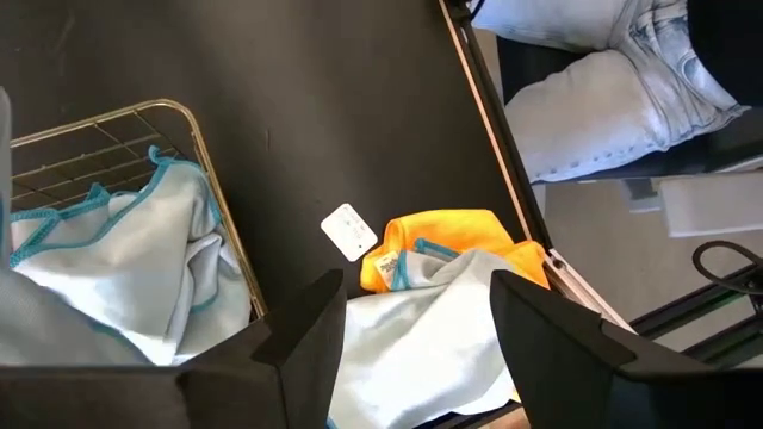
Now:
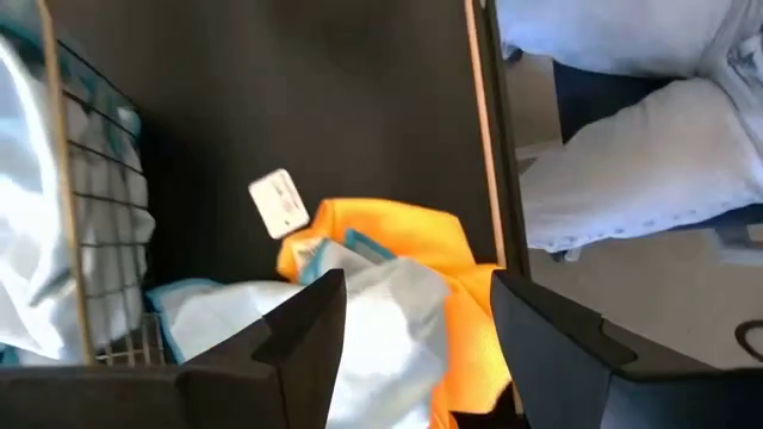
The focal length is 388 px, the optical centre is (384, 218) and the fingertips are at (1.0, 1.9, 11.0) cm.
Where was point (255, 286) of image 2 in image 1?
[353, 303]
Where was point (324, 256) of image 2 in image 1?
[407, 264]
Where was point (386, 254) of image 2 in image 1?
[448, 252]
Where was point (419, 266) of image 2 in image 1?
[485, 252]
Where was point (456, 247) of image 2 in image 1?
[496, 234]
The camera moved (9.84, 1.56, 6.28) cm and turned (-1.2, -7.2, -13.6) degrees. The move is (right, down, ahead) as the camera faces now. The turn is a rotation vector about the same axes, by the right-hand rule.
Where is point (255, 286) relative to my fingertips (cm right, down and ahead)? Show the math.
Match in image 1: (353, 303)
Lens distortion: small
Without the rotation = (353, 303) rotated by (1.2, 7.2, 13.6) degrees = (383, 290)
Parallax in x = 383 - 255 = 128 px
Pixels from centre = 383 - 384 = -1 px
Depth = (focal length · move right - pixels from centre · move ahead) / parallax = (388 · 9.84 - (-1) · 6.28) / 128 = (3817.92 - (-6.28)) / 128 = 3824.2 / 128 = 29.9 cm
Right of the camera = (x - centre x) · depth / focal length = (255 - 384) · 29.9 / 388 = -9.9 cm
Down from the camera = (y - centre y) · depth / focal length = (286 - 218) · 29.9 / 388 = 5.2 cm
Offset = (right, down, depth) - fingertips = (-9.9, 5.2, 29.9) - (1.0, 1.9, 11.0) = (-10.9, 3.3, 18.9) cm
If I closed now, would that point be between the fingertips? no
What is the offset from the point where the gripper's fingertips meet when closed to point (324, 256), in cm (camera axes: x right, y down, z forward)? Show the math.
Match in image 1: (407, 264)
Lens distortion: small
Without the rotation = (407, 264) rotated by (1.2, 7.2, 13.6) degrees = (445, 266)
Parallax in x = 445 - 324 = 121 px
Pixels from centre = 445 - 384 = 61 px
Depth = (focal length · move right - pixels from centre · move ahead) / parallax = (388 · 9.84 - 61 · 6.28) / 121 = (3817.92 - 383.08) / 121 = 3434.84 / 121 = 28.4 cm
Right of the camera = (x - centre x) · depth / focal length = (324 - 384) · 28.4 / 388 = -4.4 cm
Down from the camera = (y - centre y) · depth / focal length = (256 - 218) · 28.4 / 388 = 2.8 cm
Offset = (right, down, depth) - fingertips = (-4.4, 2.8, 28.4) - (1.0, 1.9, 11.0) = (-5.4, 0.9, 17.4) cm
If I closed now, would that point be between the fingertips? no
